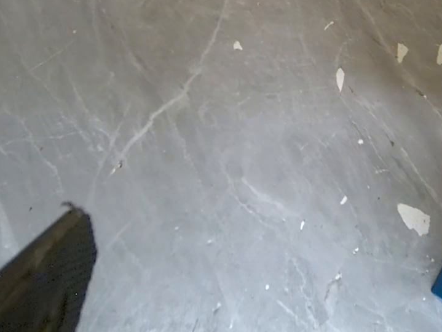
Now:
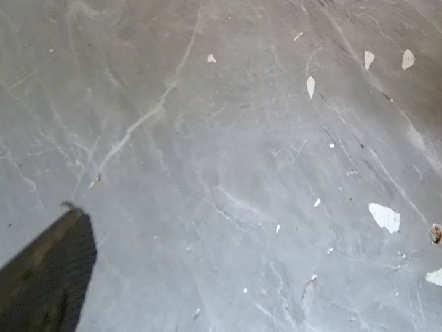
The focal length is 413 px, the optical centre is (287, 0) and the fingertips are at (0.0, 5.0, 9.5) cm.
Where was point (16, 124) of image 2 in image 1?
[38, 106]
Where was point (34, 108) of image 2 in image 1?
[56, 90]
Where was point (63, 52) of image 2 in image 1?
[86, 34]
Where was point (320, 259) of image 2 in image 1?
[346, 258]
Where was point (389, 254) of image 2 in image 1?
[417, 257]
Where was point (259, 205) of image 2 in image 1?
[283, 200]
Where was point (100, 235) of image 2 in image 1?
[119, 226]
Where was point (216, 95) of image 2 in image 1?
[241, 84]
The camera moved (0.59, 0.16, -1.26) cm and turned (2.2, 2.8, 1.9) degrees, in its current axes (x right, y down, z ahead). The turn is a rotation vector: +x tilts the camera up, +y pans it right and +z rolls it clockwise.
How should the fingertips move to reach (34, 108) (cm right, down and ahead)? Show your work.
In image 1: (56, 90)
Lens distortion: small, but non-square pixels can throw off triangulation
Estimated depth ≈ 19.1 cm
Right of the camera ≈ -11.7 cm
Down from the camera ≈ 4.7 cm
Offset = (right, down, depth) - fingertips = (-11.7, 4.7, 19.1) - (0.0, 5.0, 9.5) = (-11.7, -0.3, 9.6) cm
Between the fingers? no
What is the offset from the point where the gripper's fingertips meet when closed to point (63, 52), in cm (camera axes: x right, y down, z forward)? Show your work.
In image 1: (86, 34)
Lens distortion: small
Corrected for the turn = (86, 34) rotated by (-2.2, -2.8, -1.9) degrees = (61, 58)
Parallax in y = 58 - 52 = 6 px, too small to triangulate
Estimated depth ≈ 20.1 cm
Right of the camera = (x - centre x) · depth / focal length = (63 - 287) · 20.1 / 413 = -10.9 cm
Down from the camera = (y - centre y) · depth / focal length = (52 - 0) · 20.1 / 413 = 2.5 cm
Offset = (right, down, depth) - fingertips = (-10.9, 2.5, 20.1) - (0.0, 5.0, 9.5) = (-10.9, -2.5, 10.6) cm
Between the fingers? no
